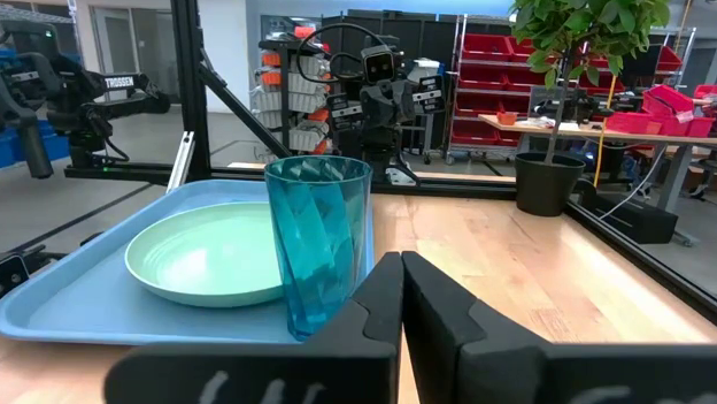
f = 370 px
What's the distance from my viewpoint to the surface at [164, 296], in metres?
0.35 metres

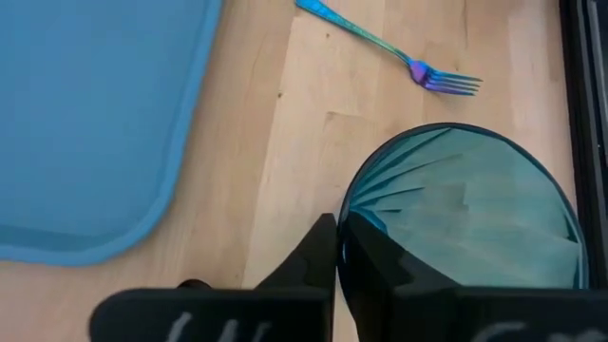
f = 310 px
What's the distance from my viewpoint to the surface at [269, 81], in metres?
0.28 metres

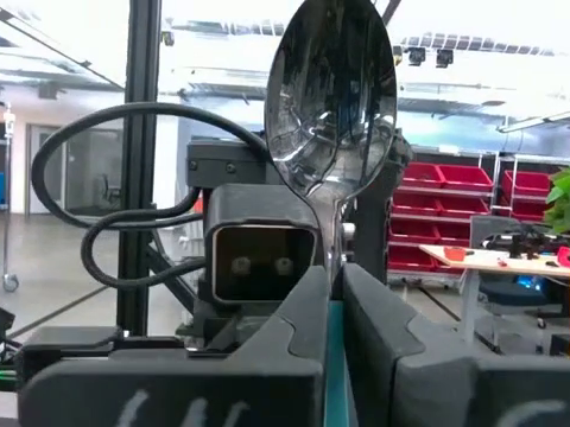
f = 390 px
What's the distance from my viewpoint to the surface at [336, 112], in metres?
0.11 metres

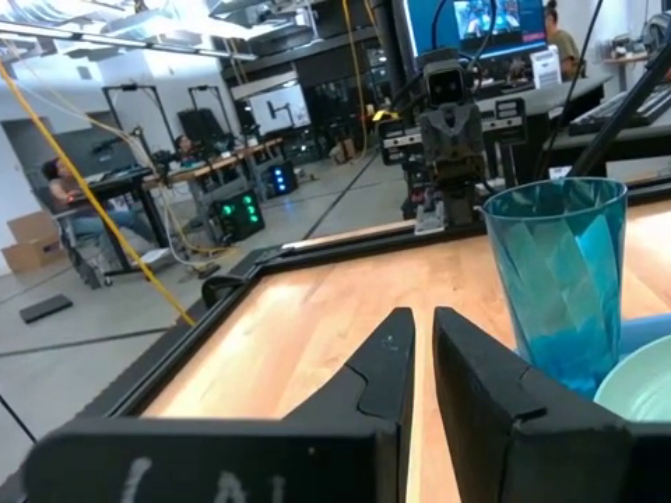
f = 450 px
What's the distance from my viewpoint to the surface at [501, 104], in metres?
0.60 metres

